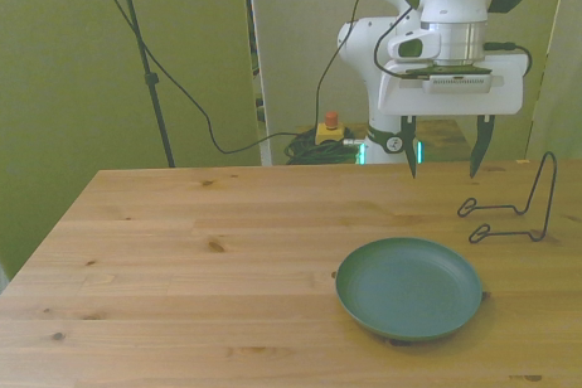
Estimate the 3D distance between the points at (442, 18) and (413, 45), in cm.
4.8
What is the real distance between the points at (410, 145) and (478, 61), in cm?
14.6
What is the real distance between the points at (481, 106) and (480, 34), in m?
0.098
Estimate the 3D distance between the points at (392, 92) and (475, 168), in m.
0.170
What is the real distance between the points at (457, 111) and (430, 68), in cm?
7.3
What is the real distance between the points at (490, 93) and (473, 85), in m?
0.027
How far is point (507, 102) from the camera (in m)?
0.668
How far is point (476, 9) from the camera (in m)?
0.608
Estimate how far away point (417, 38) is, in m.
0.638
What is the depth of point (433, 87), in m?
0.670
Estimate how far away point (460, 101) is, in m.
0.674
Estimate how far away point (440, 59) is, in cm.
63.3
